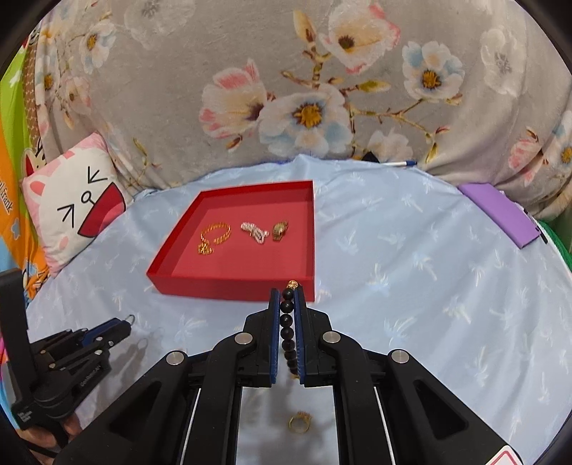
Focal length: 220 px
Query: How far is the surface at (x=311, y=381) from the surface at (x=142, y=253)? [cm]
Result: 45.1 centimetres
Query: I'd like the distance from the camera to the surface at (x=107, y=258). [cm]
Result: 39.5 centimetres
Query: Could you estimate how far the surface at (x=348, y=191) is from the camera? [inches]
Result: 16.9 inches
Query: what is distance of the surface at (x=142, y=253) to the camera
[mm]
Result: 391 millimetres
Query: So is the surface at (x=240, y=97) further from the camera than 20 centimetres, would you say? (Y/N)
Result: Y
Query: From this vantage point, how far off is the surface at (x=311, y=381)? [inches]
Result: 2.6 inches
